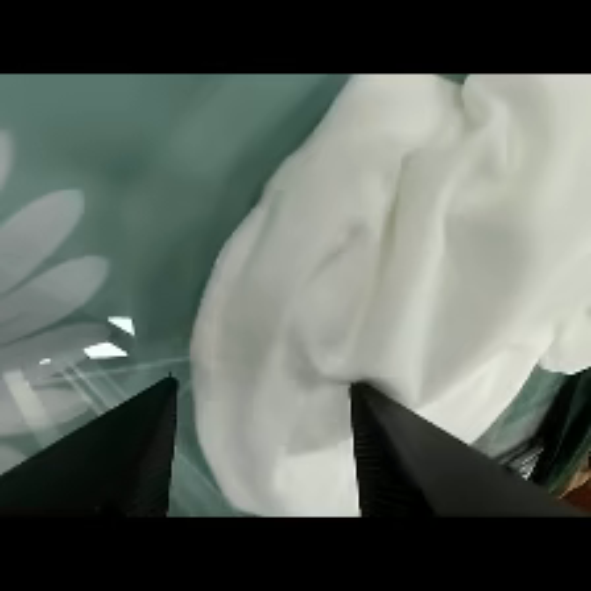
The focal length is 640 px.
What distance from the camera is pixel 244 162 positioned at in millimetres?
171

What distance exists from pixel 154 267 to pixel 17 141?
5.1 cm

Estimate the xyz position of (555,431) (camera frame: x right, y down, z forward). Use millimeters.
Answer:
(289, 130, 653)

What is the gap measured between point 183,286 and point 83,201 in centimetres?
4.3

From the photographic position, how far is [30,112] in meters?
0.12

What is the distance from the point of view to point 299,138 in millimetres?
180

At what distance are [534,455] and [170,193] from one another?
0.60m

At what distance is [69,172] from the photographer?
0.14 m

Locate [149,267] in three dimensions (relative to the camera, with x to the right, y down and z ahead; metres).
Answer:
(-0.033, -0.010, 0.166)

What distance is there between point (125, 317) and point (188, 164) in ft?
0.14

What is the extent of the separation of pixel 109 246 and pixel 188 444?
0.09 meters

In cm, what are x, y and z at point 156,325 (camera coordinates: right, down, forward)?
(-3.3, 0.6, 17.7)

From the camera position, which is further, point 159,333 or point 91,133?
point 159,333

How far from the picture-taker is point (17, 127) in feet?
0.41

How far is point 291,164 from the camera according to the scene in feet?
0.60

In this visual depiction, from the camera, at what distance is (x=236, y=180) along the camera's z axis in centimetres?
17.2

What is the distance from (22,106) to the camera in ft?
0.41

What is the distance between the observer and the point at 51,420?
167 mm

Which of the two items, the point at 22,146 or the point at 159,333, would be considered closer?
the point at 22,146
